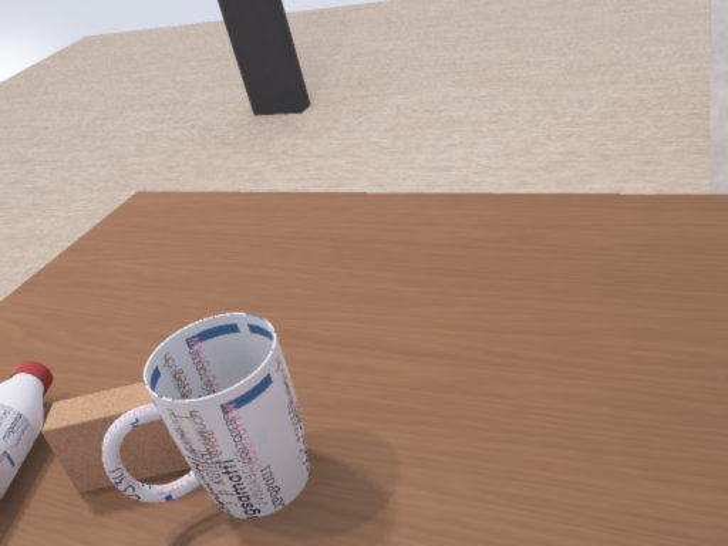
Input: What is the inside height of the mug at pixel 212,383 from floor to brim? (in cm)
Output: 10 cm
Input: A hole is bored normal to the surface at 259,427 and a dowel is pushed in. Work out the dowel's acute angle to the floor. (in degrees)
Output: 2 deg
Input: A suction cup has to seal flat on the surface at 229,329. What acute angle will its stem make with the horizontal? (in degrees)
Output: 0 deg
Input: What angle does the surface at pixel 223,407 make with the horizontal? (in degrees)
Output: 90 deg
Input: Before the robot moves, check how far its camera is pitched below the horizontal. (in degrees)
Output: 31 deg
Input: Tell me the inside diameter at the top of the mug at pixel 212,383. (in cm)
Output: 8 cm
